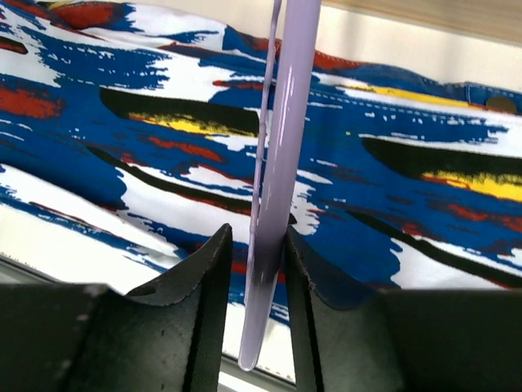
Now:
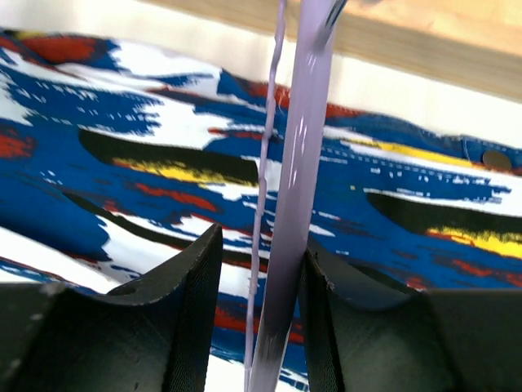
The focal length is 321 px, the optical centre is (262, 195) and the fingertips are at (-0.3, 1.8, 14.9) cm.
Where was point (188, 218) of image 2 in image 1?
[195, 168]
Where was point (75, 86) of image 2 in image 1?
[95, 46]
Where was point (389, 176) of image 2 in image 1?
[383, 120]
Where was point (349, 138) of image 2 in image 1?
[345, 84]
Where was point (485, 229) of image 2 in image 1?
[481, 172]
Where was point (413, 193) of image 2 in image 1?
[408, 136]
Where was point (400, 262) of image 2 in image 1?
[396, 208]
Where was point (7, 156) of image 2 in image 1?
[41, 117]
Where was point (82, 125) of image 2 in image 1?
[103, 85]
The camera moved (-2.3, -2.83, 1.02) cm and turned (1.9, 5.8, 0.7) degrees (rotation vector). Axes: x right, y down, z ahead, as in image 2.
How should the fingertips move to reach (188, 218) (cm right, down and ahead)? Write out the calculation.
In image 1: (195, 168)
Lens distortion: small
With the camera's turn undone = (195, 168) rotated by (-1.9, -5.8, -0.7) degrees = (160, 179)
Parallax in y = 179 - 218 = -39 px
Pixels from centre = 179 - 195 = -16 px
Depth = (focal length × move down - pixels from centre × move ahead) / parallax = (321 × (-2.83) - (-16) × 1.02) / (-39) = (-908.43 - (-16.32)) / (-39) = -892.11 / (-39) = 22.9 cm
Right of the camera = (x - centre x) × depth / focal length = (188 - 262) × 22.9 / 321 = -5.3 cm
Down from the camera = (y - centre y) × depth / focal length = (218 - 195) × 22.9 / 321 = 1.6 cm
Offset = (right, down, depth) - fingertips = (-5.3, 1.6, 22.9) - (-0.3, 1.8, 14.9) = (-5.0, -0.2, 8.0) cm
Would the fingertips close on that exact spot? no
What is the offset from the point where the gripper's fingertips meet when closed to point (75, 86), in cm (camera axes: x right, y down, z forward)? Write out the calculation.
In image 1: (95, 46)
Lens distortion: small
With the camera's turn undone = (95, 46) rotated by (-1.9, -5.8, -0.7) degrees = (52, 53)
Parallax in y = 53 - 86 = -33 px
Pixels from centre = 53 - 195 = -142 px
Depth = (focal length × move down - pixels from centre × move ahead) / parallax = (321 × (-2.83) - (-142) × 1.02) / (-33) = (-908.43 - (-144.84)) / (-33) = -763.59 / (-33) = 23.1 cm
Right of the camera ≈ -13.6 cm
Down from the camera ≈ -7.9 cm
Offset = (right, down, depth) - fingertips = (-13.6, -7.9, 23.1) - (-0.3, 1.8, 14.9) = (-13.3, -9.7, 8.2) cm
Would the fingertips close on that exact spot? no
